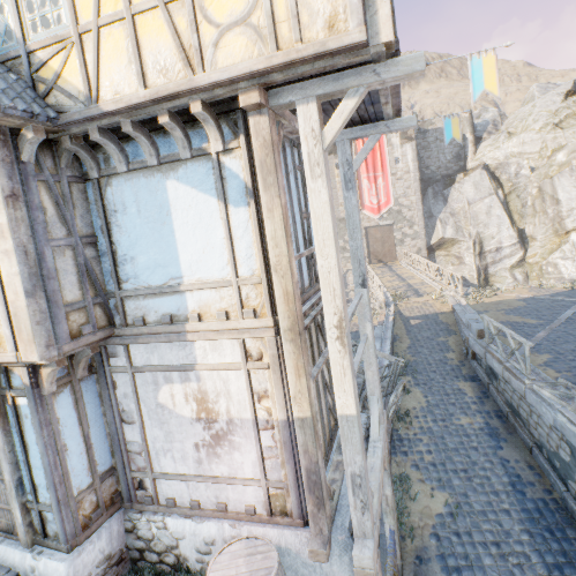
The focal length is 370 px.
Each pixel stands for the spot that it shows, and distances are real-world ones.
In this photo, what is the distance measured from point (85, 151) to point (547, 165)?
1529 inches

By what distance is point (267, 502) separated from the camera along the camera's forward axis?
5656 millimetres

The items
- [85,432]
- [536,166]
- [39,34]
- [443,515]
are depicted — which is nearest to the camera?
[39,34]

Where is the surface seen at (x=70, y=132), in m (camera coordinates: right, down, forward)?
(-2.88, -2.09, 4.88)

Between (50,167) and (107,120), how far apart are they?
3.73 feet

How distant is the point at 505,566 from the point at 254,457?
21.5 feet

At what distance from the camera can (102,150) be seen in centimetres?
535

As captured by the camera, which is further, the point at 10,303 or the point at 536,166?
the point at 536,166

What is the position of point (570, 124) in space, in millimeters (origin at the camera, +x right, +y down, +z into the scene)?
(25836, -15016, 32119)

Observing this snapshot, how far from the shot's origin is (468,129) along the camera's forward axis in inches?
1464

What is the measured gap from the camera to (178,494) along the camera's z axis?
20.3 ft

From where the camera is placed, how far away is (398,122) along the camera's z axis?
6.38m

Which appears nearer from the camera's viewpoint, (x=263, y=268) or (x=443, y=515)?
(x=263, y=268)

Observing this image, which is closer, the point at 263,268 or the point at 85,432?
the point at 263,268

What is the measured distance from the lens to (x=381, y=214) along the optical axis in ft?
123

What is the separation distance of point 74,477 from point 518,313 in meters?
17.3

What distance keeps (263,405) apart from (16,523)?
4253mm

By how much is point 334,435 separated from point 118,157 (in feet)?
20.4

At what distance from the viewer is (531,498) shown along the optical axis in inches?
365

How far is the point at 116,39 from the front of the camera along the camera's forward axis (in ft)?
14.1

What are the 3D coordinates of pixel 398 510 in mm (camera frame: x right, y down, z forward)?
(2779, 5517, 9510)

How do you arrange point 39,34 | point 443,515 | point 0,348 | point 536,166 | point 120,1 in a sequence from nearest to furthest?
point 120,1 → point 39,34 → point 0,348 → point 443,515 → point 536,166

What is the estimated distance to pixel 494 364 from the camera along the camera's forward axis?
12.1m
